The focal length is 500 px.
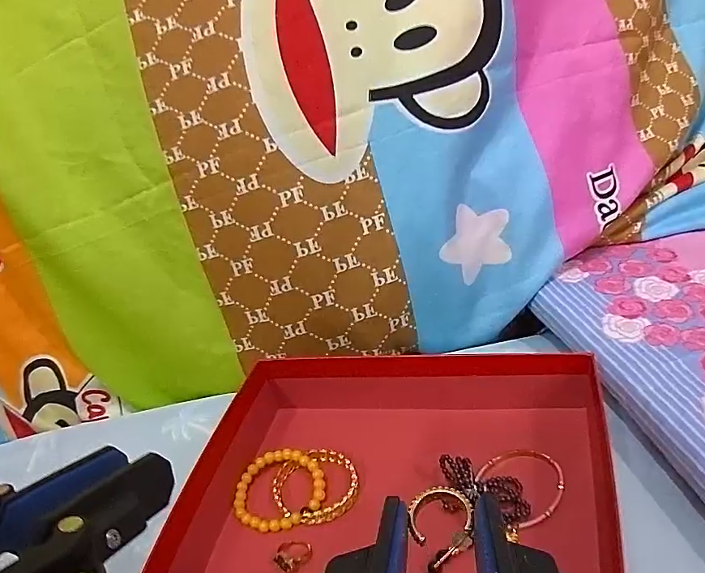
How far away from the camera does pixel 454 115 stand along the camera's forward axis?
0.34m

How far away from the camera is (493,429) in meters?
0.32

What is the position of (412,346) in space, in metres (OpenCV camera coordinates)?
(0.048, 0.047, 0.395)

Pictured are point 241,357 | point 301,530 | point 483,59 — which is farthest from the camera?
point 241,357

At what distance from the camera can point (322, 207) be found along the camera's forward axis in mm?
354

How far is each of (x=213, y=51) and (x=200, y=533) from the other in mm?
316

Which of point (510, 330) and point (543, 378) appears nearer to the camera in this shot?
point (543, 378)

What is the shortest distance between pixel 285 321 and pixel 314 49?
20.0 centimetres

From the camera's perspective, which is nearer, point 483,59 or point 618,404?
point 618,404

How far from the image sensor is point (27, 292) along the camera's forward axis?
373 mm

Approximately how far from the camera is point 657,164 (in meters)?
0.40

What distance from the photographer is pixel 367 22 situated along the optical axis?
1.078ft

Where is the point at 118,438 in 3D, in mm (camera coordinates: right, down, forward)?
(-205, 118, 384)

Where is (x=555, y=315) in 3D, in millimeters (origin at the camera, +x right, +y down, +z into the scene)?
(154, 19, 363)

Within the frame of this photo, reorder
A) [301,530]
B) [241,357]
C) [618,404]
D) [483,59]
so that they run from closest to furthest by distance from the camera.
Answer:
1. [301,530]
2. [618,404]
3. [483,59]
4. [241,357]

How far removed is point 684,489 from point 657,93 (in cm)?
37.8

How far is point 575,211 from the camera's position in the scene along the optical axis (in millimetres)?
387

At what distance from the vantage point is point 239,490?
0.31 m

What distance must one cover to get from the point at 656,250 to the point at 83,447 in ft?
1.79

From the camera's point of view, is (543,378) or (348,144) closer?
(543,378)

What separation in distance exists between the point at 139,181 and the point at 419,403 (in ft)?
0.87

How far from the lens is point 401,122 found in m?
0.34

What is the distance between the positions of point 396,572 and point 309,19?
13.65 inches
